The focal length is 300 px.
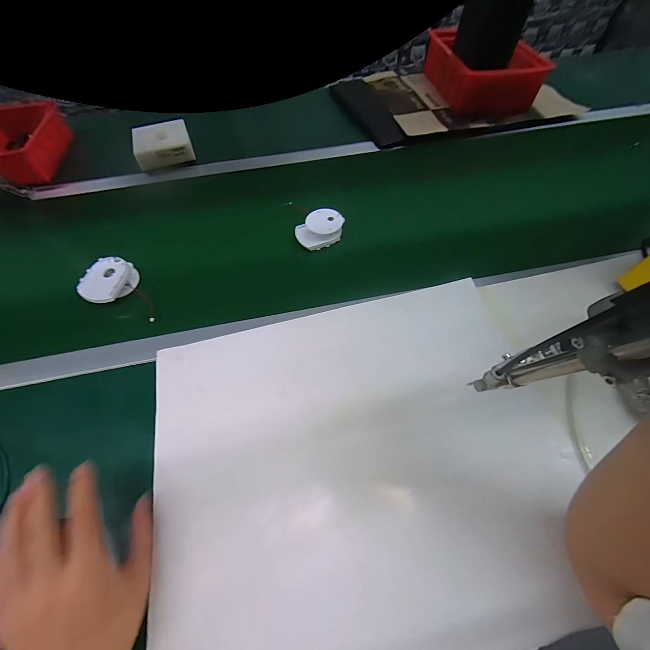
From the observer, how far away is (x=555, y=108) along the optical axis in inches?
32.37

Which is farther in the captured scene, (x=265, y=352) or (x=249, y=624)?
(x=265, y=352)

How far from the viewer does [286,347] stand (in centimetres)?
47.5

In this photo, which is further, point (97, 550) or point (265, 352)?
point (265, 352)

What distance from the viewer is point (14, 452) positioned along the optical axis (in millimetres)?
347

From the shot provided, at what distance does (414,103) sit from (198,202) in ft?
1.965

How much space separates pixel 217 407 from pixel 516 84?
2.957 ft

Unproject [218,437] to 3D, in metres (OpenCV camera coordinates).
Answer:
(-0.143, 0.150, 0.402)

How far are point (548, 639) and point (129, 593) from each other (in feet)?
1.241

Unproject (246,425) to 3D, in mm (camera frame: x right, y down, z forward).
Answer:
(-112, 143, 425)

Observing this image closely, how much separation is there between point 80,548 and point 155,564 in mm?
88

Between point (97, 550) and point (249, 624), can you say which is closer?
point (97, 550)

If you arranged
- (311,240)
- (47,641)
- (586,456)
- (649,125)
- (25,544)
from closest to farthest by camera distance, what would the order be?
(47,641) → (25,544) → (586,456) → (311,240) → (649,125)

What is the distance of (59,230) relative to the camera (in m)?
0.672

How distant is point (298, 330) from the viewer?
48.4 centimetres

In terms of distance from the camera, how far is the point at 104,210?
2.163 ft

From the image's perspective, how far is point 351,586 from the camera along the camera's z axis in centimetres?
36.2

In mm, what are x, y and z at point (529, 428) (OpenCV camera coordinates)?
(259, 131, 379)

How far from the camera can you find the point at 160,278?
2.401 feet

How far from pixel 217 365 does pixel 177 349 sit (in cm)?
6.0

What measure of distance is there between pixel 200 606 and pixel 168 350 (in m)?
0.294

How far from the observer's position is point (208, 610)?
0.309m

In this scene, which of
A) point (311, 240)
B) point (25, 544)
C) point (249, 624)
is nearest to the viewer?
point (25, 544)
